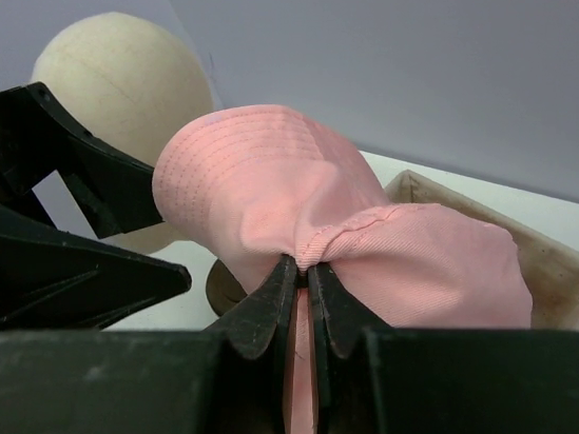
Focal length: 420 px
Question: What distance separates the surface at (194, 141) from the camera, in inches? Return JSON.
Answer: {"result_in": 7.7}

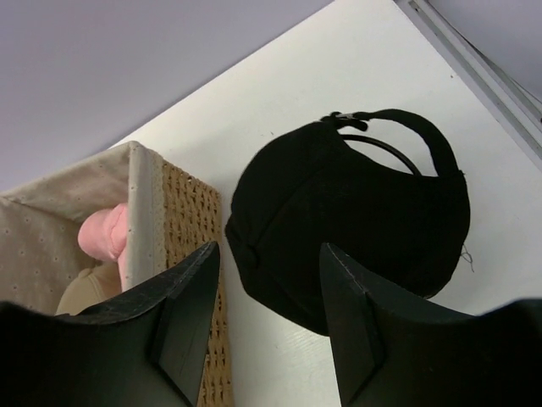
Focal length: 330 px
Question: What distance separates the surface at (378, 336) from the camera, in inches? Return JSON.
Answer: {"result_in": 2.6}

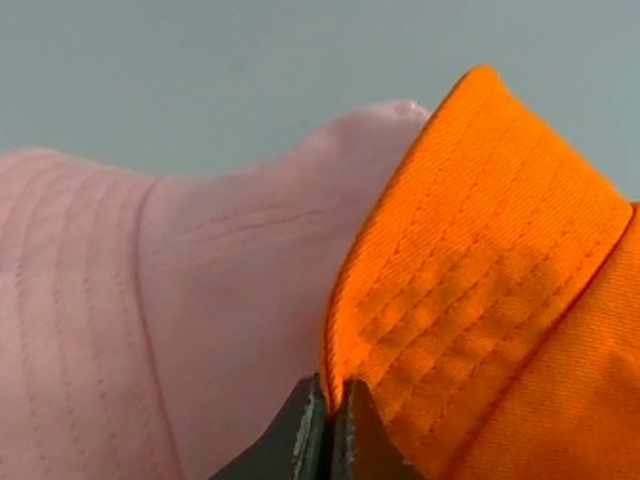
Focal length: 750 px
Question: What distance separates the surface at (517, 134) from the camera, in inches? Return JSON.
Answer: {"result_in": 6.7}

